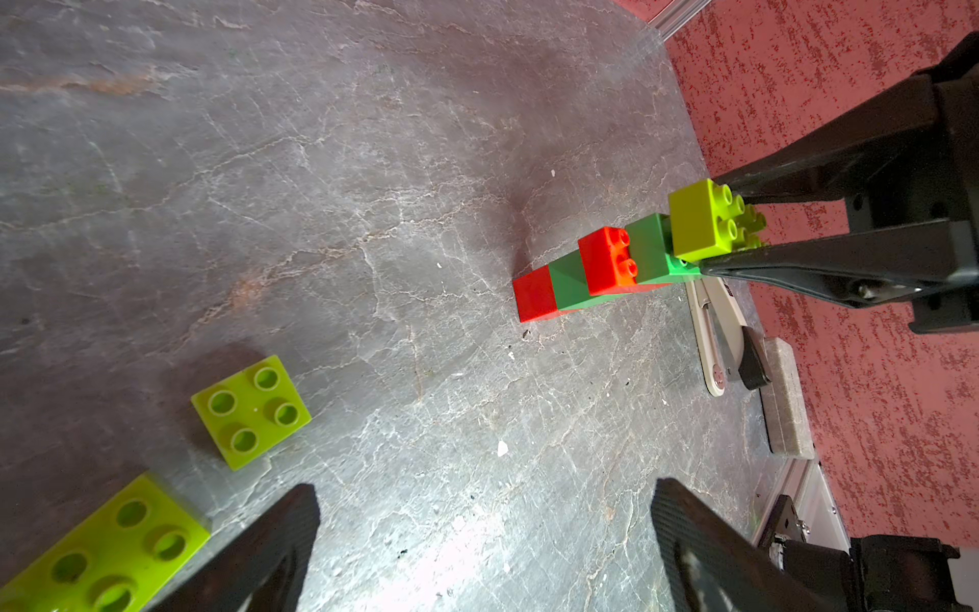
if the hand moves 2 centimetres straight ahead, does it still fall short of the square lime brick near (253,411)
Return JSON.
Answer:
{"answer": true}
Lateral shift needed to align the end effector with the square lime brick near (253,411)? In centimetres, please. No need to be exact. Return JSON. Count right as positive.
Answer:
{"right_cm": -9}
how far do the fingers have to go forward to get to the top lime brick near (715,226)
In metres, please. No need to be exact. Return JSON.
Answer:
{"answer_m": 0.09}
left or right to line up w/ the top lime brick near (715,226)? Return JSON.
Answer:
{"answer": "right"}
